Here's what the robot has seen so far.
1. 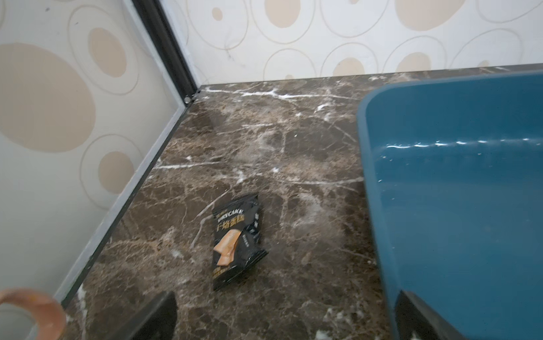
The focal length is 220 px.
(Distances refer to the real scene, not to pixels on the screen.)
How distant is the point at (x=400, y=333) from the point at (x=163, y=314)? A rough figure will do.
Measured point to point, the point at (x=163, y=314) and the point at (x=400, y=333) are 0.10 m apart.

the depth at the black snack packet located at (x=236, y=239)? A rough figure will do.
From the viewpoint of this photo, the black snack packet located at (x=236, y=239) is 0.20 m away.

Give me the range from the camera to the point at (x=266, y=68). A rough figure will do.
The picture puts the point at (x=266, y=68) at a depth of 0.43 m.

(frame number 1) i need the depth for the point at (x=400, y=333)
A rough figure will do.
The point at (x=400, y=333) appears at a camera distance of 0.09 m.

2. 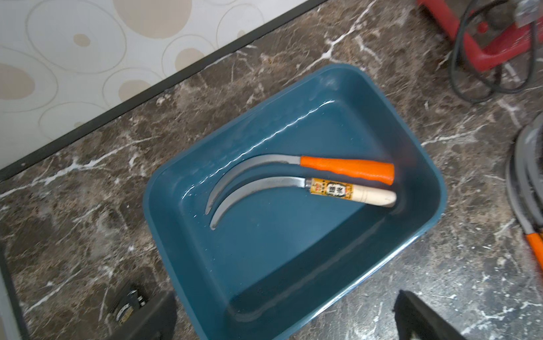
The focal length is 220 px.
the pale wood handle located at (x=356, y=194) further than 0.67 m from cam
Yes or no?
no

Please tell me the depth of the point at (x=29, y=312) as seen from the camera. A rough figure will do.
In this image, the depth of the point at (x=29, y=312) is roughly 0.34 m.

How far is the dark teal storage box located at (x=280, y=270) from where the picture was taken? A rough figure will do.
Measured from the camera, the dark teal storage box located at (x=280, y=270) is 0.33 m away.

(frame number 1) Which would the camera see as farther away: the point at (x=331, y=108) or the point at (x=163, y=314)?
From the camera's viewpoint, the farther of the point at (x=331, y=108) and the point at (x=163, y=314) is the point at (x=331, y=108).

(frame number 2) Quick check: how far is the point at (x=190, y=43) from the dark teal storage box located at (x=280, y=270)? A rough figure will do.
The straight-line distance between the point at (x=190, y=43) and the dark teal storage box located at (x=280, y=270) is 0.39 m.

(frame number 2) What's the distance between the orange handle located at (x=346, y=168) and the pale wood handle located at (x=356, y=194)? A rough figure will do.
The segment joining the orange handle located at (x=346, y=168) and the pale wood handle located at (x=356, y=194) has a length of 0.04 m.

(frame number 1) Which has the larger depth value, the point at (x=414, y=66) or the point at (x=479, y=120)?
Between the point at (x=414, y=66) and the point at (x=479, y=120), the object deeper in the scene is the point at (x=414, y=66).

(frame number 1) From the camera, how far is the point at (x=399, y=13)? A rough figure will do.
The range from the camera to the point at (x=399, y=13) is 0.34 m.

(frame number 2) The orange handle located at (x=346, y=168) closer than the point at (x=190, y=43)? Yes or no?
yes

